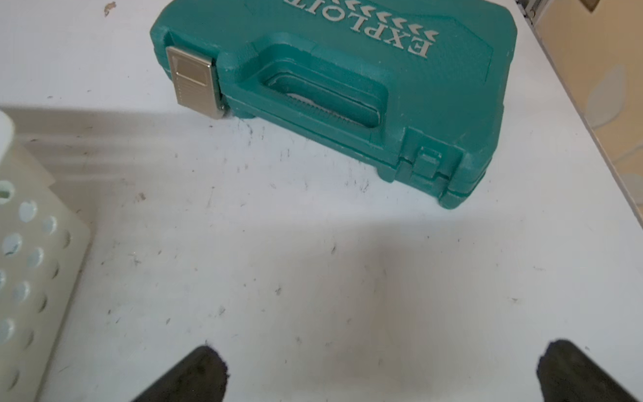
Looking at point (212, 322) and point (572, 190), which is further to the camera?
point (572, 190)

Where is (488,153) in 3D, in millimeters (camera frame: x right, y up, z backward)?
(108, 28, -196)

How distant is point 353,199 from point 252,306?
0.303ft

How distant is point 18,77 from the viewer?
0.275 meters

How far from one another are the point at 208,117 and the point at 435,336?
0.208 meters

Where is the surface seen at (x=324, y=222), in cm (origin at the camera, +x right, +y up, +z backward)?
(0.4, -1.3, -22.9)

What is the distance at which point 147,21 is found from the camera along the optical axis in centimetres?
31.8

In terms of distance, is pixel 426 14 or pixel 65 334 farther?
pixel 426 14

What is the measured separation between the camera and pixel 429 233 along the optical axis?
229 millimetres

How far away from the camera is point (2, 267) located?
150 mm

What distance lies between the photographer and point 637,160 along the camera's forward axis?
0.947 ft

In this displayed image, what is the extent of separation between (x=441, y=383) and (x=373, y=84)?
182 millimetres

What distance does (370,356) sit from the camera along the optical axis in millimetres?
192

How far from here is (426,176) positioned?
0.700 feet

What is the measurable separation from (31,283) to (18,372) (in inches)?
1.29

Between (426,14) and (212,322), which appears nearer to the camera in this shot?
(212,322)

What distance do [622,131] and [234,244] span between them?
0.398 metres

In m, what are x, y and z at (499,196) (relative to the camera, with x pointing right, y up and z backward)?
(0.146, 0.003, -0.249)

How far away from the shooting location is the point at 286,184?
0.791 ft

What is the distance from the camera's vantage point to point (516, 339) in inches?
7.80

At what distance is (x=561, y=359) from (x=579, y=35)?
440 millimetres
